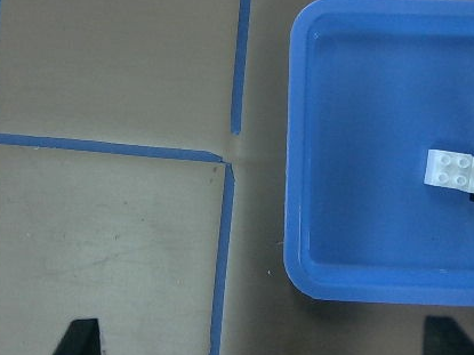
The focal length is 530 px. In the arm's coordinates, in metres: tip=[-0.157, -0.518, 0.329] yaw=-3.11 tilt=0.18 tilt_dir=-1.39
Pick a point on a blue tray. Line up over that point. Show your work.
Blue tray: pixel (396, 79)
Spot straight below the gripper: (250, 218)
Error right in the picture ≈ 0.139 m
Error up in the picture ≈ 0.127 m
Picture right, in the arm's axes = (cos(yaw), sin(yaw)) = (cos(-3.11), sin(-3.11)) = (-1.000, -0.032)
Picture up, in the arm's axes = (-sin(yaw), cos(yaw)) = (0.032, -1.000)
Move = error right × picture right + error up × picture up = 0.139 × (-1.000, -0.032) + 0.127 × (0.032, -1.000) = (-0.135, -0.131) m
Target = tip + move = (-0.157, -0.518) + (-0.135, -0.131) = (-0.292, -0.649) m
Distance to move = √((-0.135)² + (-0.131)²) = 0.188 m
Lined up already (within 0.02 m)? 0.188 ≥ 0.02, so no
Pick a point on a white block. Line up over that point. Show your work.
White block: pixel (467, 174)
Spot straight below the gripper: (250, 218)
Error right in the picture ≈ 0.192 m
Error up in the picture ≈ 0.038 m
Picture right, in the arm's axes = (cos(yaw), sin(yaw)) = (cos(-3.11), sin(-3.11)) = (-1.000, -0.032)
Picture up, in the arm's axes = (-sin(yaw), cos(yaw)) = (0.032, -1.000)
Move = error right × picture right + error up × picture up = 0.192 × (-1.000, -0.032) + 0.038 × (0.032, -1.000) = (-0.191, -0.044) m
Target = tip + move = (-0.157, -0.518) + (-0.191, -0.044) = (-0.348, -0.562) m
Distance to move = √((-0.191)² + (-0.044)²) = 0.196 m
Lined up already (within 0.02 m)? 0.196 ≥ 0.02, so no
